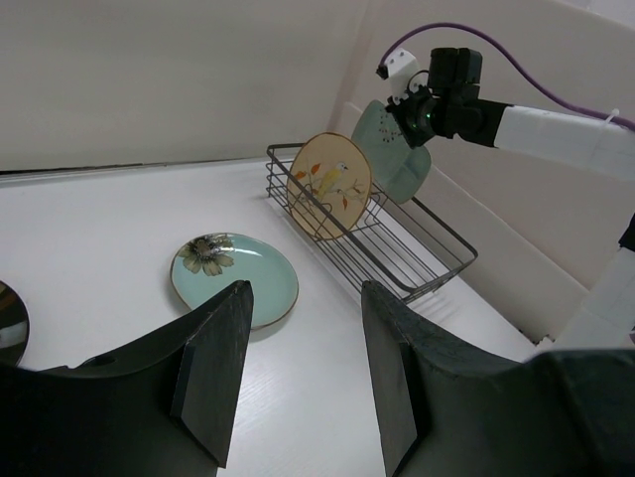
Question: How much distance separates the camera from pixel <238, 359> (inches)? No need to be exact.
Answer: roughly 5 inches

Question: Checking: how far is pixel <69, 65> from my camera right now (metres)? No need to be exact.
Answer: roughly 0.58 metres

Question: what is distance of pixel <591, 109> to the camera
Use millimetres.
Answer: roughly 660 millimetres

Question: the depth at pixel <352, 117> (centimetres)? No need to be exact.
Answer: roughly 103 centimetres

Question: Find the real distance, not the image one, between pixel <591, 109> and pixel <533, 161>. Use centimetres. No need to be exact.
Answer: roughly 13 centimetres

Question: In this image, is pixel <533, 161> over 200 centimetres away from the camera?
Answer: no

